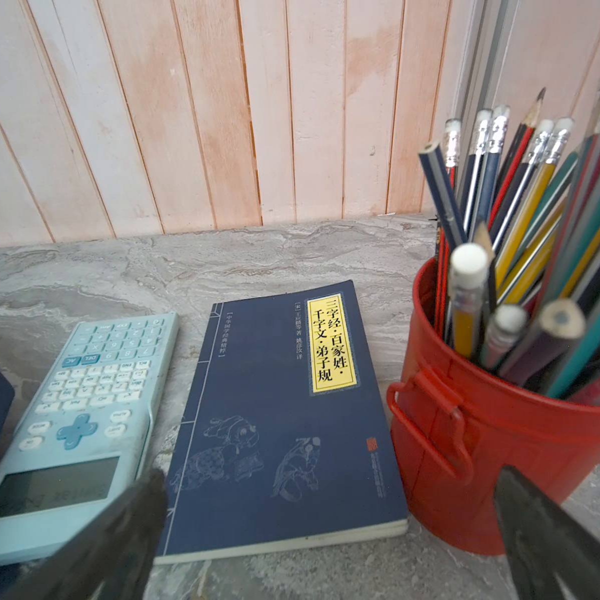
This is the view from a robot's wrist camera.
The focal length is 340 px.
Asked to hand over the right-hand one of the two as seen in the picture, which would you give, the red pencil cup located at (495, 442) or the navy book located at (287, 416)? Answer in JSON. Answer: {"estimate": "the red pencil cup"}
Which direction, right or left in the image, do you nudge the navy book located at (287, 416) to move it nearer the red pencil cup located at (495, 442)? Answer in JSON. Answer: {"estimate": "right"}
